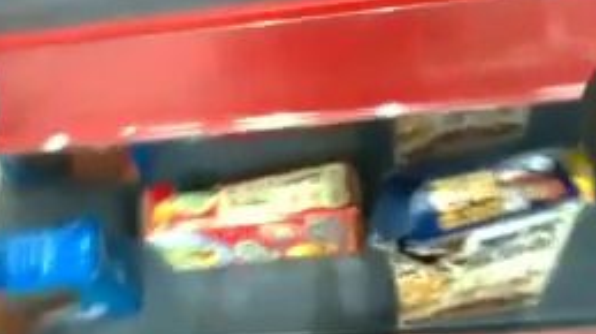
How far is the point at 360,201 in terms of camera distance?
22.41 inches

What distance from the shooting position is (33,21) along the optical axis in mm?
213

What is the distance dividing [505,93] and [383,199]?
222 millimetres

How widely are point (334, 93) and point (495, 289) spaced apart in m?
0.331

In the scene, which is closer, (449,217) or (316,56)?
(316,56)

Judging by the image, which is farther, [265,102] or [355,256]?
[355,256]

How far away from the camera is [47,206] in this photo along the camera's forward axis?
1.953 feet

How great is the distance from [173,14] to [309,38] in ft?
0.129

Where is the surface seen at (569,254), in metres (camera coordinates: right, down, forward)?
(0.195, 0.063, 0.570)

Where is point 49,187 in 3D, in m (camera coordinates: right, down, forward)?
(-0.203, 0.017, 0.601)

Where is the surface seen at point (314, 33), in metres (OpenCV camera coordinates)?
(0.004, -0.038, 0.213)

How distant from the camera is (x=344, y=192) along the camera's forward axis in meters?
0.519

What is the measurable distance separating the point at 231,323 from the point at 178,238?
0.079 meters

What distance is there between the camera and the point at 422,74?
22.1cm

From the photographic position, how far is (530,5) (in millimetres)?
209

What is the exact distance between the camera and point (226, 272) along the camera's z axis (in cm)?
57.0

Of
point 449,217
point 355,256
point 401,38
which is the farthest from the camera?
point 355,256

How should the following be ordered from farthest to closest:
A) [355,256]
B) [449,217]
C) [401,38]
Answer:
[355,256], [449,217], [401,38]

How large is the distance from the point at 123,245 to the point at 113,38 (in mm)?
381

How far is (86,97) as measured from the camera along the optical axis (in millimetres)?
224

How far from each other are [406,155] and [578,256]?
14.2 centimetres

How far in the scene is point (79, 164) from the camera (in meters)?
0.599

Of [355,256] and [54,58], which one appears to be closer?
[54,58]
